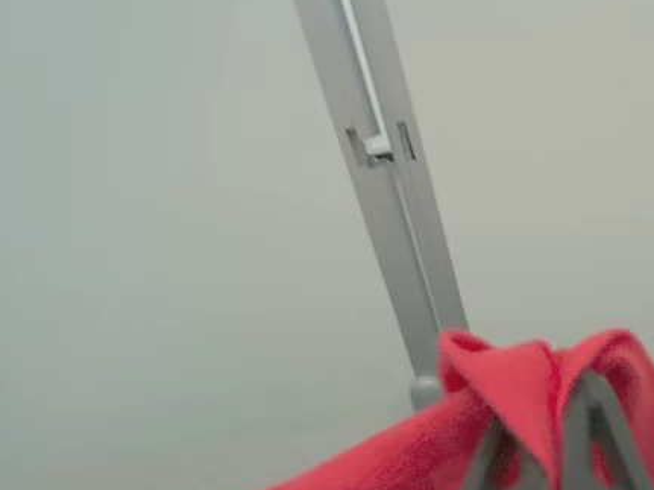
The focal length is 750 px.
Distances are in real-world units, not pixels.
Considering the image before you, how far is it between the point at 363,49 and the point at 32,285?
18.48 inches

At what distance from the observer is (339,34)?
692 millimetres

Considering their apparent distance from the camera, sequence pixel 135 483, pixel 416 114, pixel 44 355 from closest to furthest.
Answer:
pixel 135 483, pixel 416 114, pixel 44 355

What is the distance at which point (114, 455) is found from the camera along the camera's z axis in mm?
986

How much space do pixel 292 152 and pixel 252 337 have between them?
21.6 centimetres

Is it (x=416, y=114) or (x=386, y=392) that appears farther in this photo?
(x=386, y=392)

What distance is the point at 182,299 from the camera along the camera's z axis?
0.860 meters

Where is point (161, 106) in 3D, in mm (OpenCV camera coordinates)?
(-146, -126, 779)

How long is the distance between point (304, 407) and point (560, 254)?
344mm

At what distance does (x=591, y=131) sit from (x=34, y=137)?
0.542 meters

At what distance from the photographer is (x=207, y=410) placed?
910 millimetres

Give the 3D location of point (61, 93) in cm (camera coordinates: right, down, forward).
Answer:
(-24.0, -13.9, 81.0)

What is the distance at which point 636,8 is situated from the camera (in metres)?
0.592

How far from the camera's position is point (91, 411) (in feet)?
3.183

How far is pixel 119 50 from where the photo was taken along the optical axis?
2.532 ft

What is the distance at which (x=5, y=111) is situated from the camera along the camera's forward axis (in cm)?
84.2

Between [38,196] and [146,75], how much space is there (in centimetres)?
19.2

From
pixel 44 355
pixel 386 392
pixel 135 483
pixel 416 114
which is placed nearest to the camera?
pixel 135 483

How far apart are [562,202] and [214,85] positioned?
1.093 ft

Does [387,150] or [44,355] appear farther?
[44,355]

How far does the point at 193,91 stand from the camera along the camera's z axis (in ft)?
2.496

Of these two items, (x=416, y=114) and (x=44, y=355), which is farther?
(x=44, y=355)

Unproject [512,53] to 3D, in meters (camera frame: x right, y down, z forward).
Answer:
(0.156, -0.164, 0.644)
